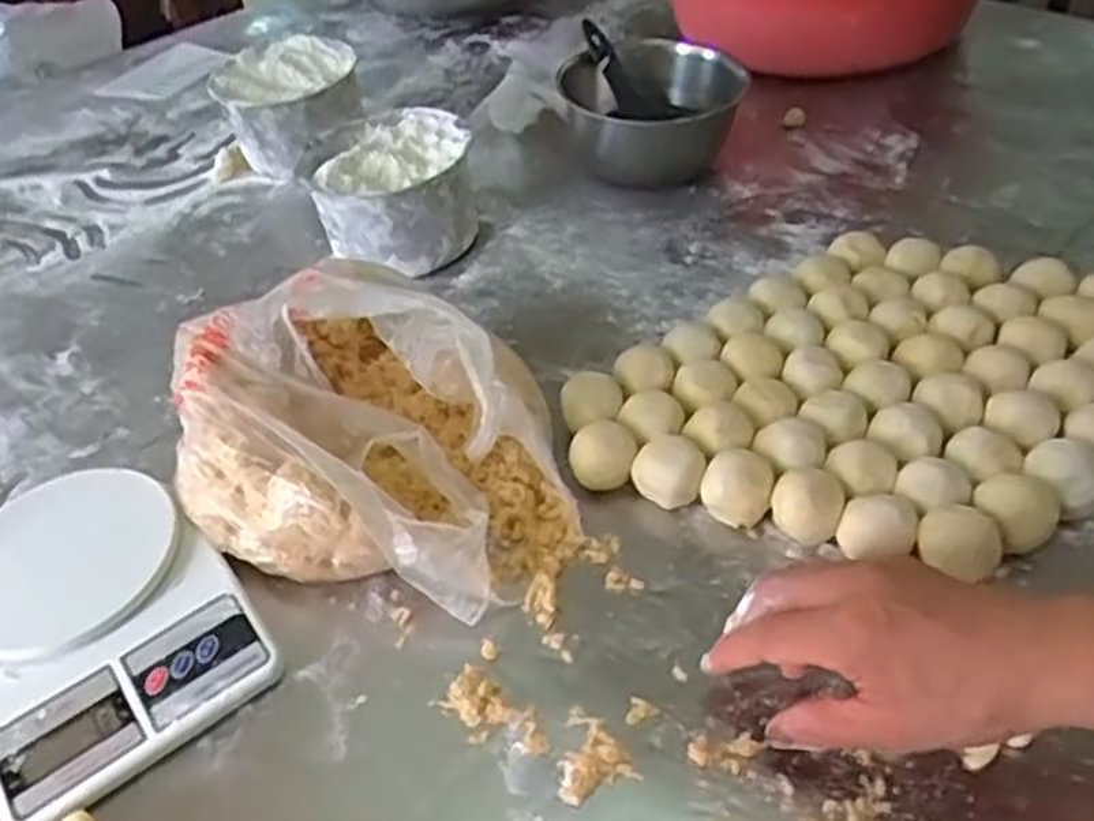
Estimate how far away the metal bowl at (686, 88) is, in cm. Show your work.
Edges: (555, 79), (751, 79)
Actual size ≈ 19.3 cm
Apparent size = 751 - 555 = 196 px
Focal length ≈ 890 px
Depth = focal length × actual size / apparent size = 890 × 19.3 / 196 = 87.6 cm
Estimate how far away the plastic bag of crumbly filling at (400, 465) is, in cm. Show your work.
Edges: (176, 494), (574, 497)
Actual size ≈ 25.1 cm
Apparent size = √((574 - 176)² + (497 - 494)²) = 398 px
Depth = focal length × actual size / apparent size = 890 × 25.1 / 398 = 56.1 cm
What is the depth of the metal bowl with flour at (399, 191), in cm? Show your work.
Edges: (310, 191), (472, 191)
Actual size ≈ 14.6 cm
Apparent size = 472 - 310 = 162 px
Depth = focal length × actual size / apparent size = 890 × 14.6 / 162 = 80.2 cm
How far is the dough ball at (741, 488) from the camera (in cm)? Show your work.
Edges: (737, 448), (737, 528)
Actual size ≈ 5.0 cm
Apparent size = 528 - 448 = 80 px
Depth = focal length × actual size / apparent size = 890 × 5.0 / 80 = 55.6 cm
